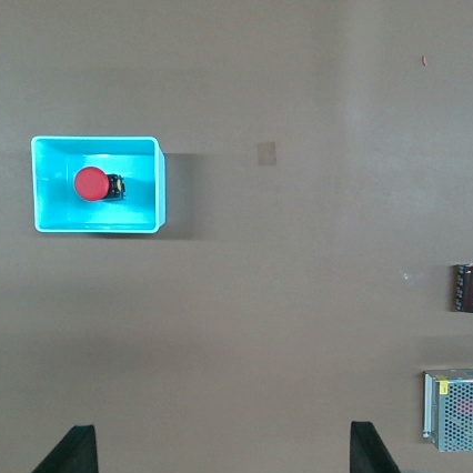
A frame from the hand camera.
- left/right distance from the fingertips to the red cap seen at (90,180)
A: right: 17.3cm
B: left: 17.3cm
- B
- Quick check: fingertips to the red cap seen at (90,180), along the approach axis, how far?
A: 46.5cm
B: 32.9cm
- B
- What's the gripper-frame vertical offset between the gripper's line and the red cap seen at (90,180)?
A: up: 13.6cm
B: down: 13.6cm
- A
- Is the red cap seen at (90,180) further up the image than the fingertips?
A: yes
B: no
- A
